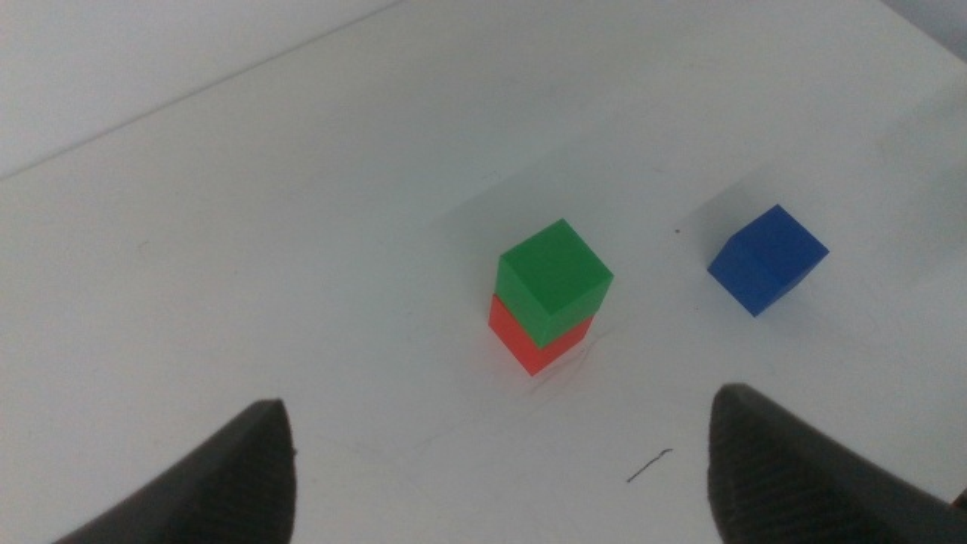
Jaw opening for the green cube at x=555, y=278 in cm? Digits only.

6.1

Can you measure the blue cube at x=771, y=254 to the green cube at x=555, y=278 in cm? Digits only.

16.5

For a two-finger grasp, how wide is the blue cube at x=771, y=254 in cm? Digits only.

6.9

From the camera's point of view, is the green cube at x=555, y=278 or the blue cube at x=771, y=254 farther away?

blue cube

